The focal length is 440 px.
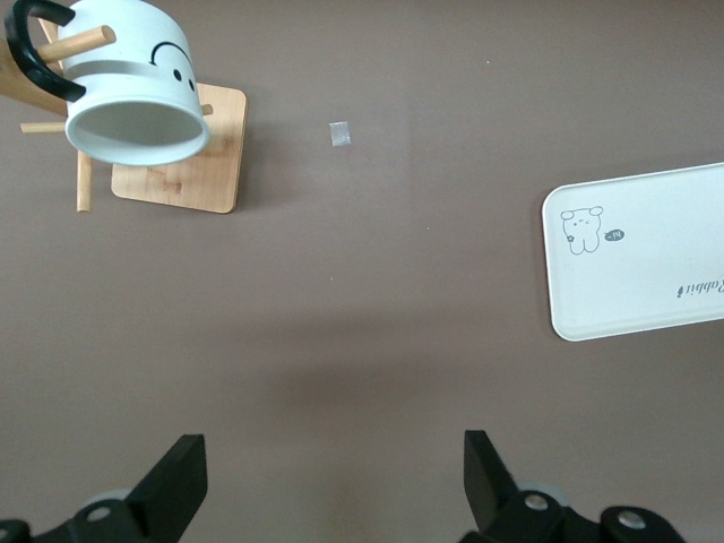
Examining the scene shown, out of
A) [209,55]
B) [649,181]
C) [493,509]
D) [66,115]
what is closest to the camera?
[493,509]

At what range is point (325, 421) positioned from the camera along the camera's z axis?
2.057 ft

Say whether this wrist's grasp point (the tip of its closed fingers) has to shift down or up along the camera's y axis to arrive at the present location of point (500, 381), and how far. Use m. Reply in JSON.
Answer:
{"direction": "down", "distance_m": 0.089}

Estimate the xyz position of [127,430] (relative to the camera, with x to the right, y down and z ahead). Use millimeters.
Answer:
(-339, 219, 619)

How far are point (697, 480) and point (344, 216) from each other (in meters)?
0.661

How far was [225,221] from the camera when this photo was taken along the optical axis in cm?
58.8

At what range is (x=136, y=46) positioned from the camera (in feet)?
0.918

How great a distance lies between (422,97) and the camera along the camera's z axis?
0.576 m

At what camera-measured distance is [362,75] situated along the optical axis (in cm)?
57.0

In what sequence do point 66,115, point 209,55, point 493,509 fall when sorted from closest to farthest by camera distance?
point 493,509 → point 66,115 → point 209,55

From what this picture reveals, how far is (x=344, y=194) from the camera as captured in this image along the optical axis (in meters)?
0.589

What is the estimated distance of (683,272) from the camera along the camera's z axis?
618 mm

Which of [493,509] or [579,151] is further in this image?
[579,151]

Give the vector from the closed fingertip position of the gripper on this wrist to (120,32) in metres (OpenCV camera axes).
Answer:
(-0.145, -0.218, 0.112)

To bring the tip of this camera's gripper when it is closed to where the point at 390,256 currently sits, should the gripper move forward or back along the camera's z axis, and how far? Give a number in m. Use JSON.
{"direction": "forward", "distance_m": 0.437}

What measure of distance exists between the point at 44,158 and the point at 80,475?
445mm

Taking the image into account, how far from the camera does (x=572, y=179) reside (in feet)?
1.955

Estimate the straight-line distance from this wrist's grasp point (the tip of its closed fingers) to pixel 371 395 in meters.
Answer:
0.473

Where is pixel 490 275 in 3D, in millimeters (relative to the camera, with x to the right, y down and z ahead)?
(173, -2, 609)

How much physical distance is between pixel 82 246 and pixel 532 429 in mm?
682

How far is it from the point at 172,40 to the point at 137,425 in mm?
529

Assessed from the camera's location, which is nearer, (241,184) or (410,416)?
(241,184)

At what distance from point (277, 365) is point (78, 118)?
1.329 feet

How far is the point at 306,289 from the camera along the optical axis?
603 mm

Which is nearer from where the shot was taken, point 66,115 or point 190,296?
point 66,115

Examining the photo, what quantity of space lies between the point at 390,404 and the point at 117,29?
0.526 meters

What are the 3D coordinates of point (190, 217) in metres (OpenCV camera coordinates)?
(-0.235, -0.079, 0.586)
